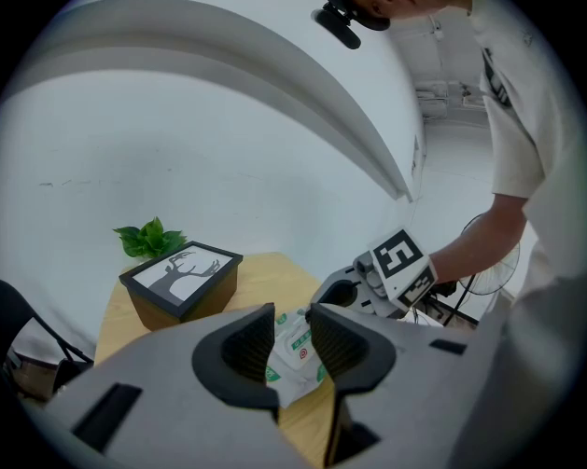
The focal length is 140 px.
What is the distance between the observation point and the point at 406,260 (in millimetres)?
139

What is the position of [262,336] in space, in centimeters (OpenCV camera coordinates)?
(-2.2, 7.4, 8.8)

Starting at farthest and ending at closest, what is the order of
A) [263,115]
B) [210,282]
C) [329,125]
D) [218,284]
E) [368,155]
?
[368,155] > [329,125] > [263,115] > [218,284] > [210,282]

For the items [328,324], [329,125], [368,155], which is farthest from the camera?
[368,155]

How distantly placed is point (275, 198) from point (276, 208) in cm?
4.4

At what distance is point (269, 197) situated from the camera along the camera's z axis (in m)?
0.54

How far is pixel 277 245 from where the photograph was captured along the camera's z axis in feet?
2.14

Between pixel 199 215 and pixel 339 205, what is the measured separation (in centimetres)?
75.2

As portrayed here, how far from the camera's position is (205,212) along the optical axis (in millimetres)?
417

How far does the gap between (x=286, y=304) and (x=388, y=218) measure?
187.0 centimetres

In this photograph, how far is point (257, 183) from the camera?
0.49 meters

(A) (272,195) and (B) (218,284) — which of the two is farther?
(A) (272,195)

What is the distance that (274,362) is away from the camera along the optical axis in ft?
0.55

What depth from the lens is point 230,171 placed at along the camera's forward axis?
421 mm

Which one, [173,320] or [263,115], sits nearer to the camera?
[173,320]

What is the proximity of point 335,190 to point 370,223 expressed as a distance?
711 millimetres

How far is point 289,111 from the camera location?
0.46 meters

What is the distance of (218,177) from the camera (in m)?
0.41

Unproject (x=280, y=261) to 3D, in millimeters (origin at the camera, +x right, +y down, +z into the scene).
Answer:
(-55, 114, 580)

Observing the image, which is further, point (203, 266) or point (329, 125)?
point (329, 125)

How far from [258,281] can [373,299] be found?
339 millimetres

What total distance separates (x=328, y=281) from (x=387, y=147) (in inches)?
39.07

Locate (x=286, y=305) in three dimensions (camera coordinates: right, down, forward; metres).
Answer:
(-0.017, 0.187, 0.347)
